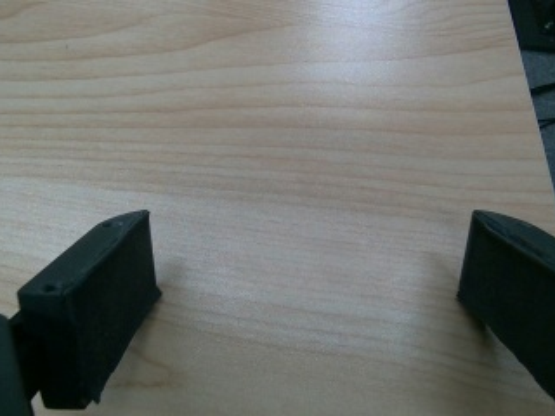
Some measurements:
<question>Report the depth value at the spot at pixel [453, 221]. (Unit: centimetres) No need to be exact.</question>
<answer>12 centimetres.</answer>
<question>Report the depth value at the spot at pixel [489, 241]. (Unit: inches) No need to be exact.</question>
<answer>The spot at pixel [489, 241] sits about 3 inches away.</answer>
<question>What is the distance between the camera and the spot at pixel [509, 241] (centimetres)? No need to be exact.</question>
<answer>The spot at pixel [509, 241] sits about 8 centimetres away.</answer>
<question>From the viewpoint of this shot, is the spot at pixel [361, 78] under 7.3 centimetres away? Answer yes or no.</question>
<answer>No.</answer>
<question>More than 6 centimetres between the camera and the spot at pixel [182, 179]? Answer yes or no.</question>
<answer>Yes.</answer>
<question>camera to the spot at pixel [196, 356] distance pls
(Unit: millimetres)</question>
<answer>Close to 96 millimetres.</answer>
